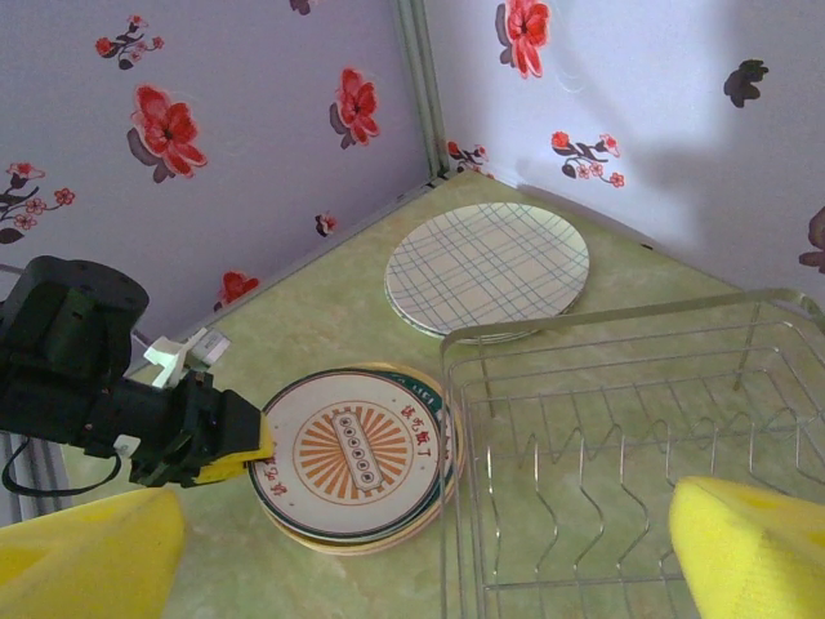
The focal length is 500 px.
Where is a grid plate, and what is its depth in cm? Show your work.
Position in the image: (487, 268)
Endpoints: (385, 284), (585, 247)
Span in pixels = √((585 - 385)² + (284 - 247)²) = 203 px
Real span ≈ 25.5 cm
Depth = focal length · real span / span in pixels = 500 · 25.5 / 203 = 62.8 cm
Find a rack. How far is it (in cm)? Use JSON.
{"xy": [619, 426], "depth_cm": 47.4}
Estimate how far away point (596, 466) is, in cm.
45.2
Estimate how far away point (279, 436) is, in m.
0.477
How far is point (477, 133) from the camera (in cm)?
78.1
